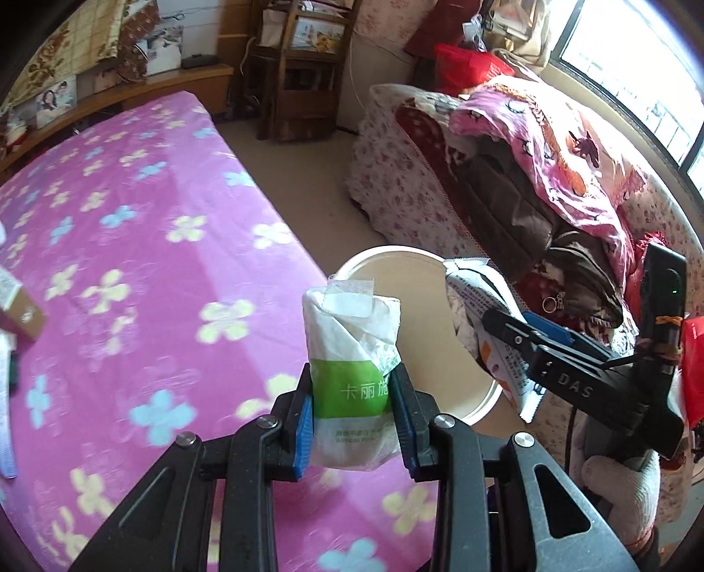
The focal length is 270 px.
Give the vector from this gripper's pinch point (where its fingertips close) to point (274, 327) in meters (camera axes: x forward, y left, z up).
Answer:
(0.050, 0.053, 0.017)

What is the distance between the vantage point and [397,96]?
0.577 metres

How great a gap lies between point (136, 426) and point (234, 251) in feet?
0.508

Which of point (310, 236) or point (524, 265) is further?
point (310, 236)

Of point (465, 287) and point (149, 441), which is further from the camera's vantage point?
point (465, 287)

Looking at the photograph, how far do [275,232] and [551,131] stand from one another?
0.673m

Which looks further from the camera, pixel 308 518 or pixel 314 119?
pixel 314 119

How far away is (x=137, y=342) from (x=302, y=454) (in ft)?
0.501

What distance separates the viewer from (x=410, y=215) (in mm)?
743

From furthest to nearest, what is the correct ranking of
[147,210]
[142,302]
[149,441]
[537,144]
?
[537,144]
[147,210]
[142,302]
[149,441]

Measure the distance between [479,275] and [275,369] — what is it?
0.534ft

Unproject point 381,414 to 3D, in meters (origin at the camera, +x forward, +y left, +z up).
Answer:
(0.099, -0.012, -0.044)

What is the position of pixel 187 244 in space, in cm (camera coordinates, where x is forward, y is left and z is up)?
(19.6, 13.9, 4.9)

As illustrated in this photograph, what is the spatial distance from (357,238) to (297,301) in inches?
28.93

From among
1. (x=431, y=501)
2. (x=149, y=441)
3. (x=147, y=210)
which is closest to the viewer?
(x=149, y=441)

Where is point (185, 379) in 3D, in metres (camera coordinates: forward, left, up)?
(0.142, 0.105, -0.049)

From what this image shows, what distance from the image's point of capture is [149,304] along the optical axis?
6.28 inches

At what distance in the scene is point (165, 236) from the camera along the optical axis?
0.195m

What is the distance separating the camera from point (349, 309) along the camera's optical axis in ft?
0.328

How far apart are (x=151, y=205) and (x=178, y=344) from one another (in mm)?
165

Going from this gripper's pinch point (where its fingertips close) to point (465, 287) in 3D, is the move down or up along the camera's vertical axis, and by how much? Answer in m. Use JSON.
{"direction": "up", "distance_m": 0.045}

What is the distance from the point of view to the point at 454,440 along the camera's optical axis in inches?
2.62

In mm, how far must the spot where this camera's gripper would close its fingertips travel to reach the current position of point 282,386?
55

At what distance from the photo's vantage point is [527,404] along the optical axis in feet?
0.492

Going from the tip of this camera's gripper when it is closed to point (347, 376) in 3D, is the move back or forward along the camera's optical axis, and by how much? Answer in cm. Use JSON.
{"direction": "back", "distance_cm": 3.6}

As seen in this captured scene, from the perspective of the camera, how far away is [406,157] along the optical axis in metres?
0.657

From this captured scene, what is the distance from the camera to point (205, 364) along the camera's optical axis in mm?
153
